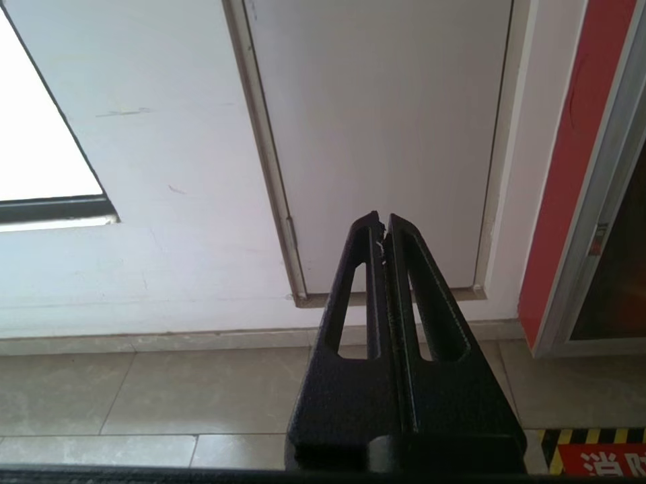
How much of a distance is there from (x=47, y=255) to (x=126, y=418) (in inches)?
21.11

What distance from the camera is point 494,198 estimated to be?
106.3cm

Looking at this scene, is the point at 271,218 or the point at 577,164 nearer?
the point at 577,164

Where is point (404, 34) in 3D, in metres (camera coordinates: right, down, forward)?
(0.160, -0.404, 0.844)

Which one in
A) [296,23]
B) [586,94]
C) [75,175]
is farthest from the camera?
[75,175]

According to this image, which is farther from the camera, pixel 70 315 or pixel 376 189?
pixel 70 315

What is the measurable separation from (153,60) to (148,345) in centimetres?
96.9

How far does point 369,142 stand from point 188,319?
33.08 inches

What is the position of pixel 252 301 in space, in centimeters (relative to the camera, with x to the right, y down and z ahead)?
(-21.0, 18.0, 134.6)

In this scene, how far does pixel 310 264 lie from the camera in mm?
1266

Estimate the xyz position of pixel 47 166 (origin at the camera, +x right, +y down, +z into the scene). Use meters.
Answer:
(-0.716, -0.198, 1.178)

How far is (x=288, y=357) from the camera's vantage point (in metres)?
1.411

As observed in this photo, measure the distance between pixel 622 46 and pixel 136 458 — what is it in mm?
1465

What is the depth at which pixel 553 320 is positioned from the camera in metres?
1.020

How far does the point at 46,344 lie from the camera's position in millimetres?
1570

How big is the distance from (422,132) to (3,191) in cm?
114.5

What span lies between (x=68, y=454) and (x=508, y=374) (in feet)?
4.280

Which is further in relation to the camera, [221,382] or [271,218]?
[221,382]

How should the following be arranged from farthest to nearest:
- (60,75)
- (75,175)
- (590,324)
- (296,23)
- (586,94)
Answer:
1. (75,175)
2. (590,324)
3. (60,75)
4. (296,23)
5. (586,94)

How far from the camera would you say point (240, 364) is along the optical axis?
1.419 metres

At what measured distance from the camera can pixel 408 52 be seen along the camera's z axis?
0.864 meters

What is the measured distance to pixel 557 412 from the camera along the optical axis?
114.6 cm

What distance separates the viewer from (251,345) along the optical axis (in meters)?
1.457
